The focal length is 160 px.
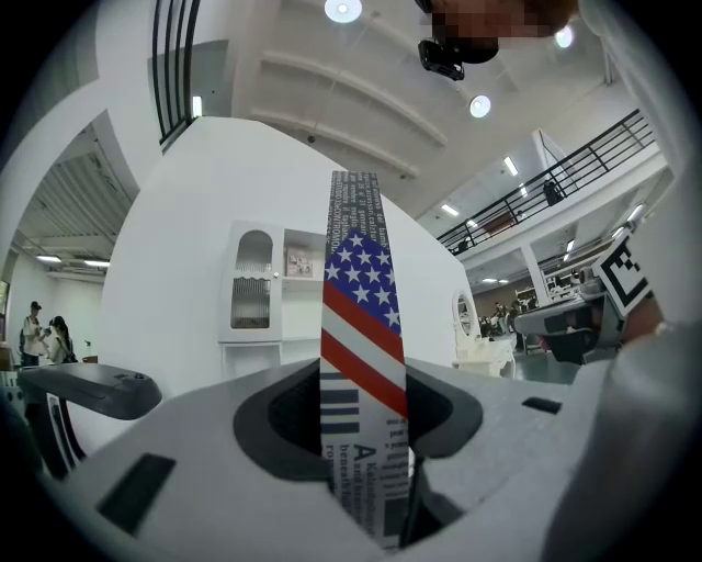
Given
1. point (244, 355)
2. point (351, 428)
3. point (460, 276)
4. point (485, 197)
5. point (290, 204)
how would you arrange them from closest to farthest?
point (351, 428) < point (244, 355) < point (290, 204) < point (460, 276) < point (485, 197)

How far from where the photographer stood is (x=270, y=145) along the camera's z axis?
136.2cm

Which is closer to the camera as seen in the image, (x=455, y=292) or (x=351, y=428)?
(x=351, y=428)

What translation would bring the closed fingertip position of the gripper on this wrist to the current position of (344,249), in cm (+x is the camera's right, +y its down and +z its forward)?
(-1.4, -7.3, 0.3)

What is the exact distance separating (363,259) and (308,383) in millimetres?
80

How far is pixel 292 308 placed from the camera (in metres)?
1.022

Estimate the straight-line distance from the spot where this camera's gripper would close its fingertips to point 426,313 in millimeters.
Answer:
1658

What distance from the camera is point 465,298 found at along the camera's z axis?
80.48 inches

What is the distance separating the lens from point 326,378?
0.076 m

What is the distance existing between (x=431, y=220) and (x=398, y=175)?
7.247 ft

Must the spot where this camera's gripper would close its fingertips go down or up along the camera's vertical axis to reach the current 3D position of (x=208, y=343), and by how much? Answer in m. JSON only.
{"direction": "down", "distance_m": 0.280}

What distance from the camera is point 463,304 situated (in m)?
2.067

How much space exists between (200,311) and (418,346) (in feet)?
5.324

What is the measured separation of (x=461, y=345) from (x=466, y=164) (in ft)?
17.462

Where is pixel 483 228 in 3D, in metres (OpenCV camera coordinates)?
(3.751, -1.434, 3.945)

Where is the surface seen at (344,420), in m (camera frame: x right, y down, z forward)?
(-0.004, 0.068, 0.065)

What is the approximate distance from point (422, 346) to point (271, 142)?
2.608 meters

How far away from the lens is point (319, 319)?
1086 mm

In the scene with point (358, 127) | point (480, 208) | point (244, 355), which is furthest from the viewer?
point (480, 208)

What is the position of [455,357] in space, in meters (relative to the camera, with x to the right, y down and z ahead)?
(1.183, 0.909, 1.621)

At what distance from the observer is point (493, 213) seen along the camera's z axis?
143.99 inches

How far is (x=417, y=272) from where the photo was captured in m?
1.706

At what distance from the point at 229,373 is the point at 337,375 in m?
0.897

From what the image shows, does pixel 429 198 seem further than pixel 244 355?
Yes

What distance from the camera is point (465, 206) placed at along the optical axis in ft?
16.875

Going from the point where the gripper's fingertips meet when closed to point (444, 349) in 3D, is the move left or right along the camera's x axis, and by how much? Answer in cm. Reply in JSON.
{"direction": "right", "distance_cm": 97.0}
